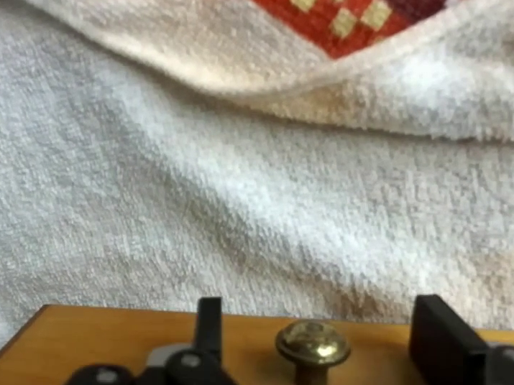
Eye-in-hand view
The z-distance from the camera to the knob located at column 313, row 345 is 15.3 centimeters.
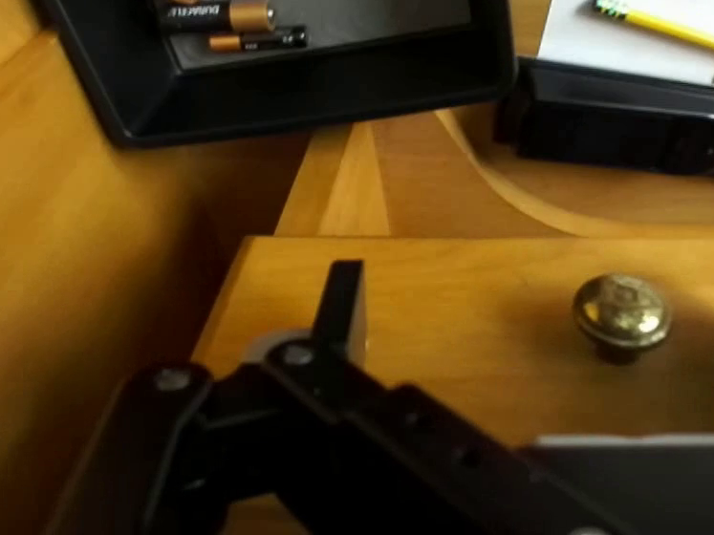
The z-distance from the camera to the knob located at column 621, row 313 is 15.9 centimeters.
